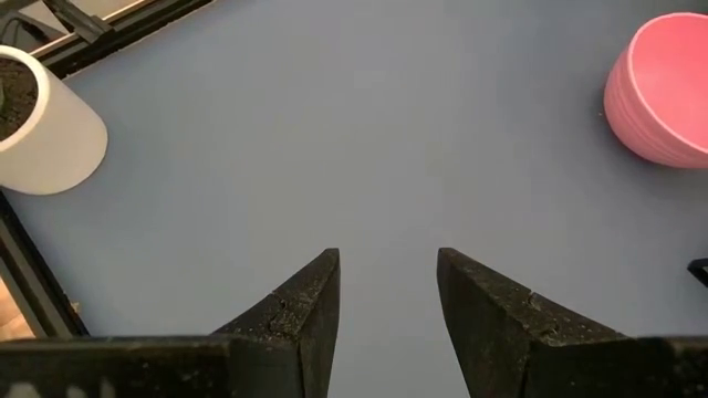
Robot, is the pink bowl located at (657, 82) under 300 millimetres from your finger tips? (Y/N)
N.
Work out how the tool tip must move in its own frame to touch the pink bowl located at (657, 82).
308 millimetres right / 46 millimetres up / 303 millimetres forward.
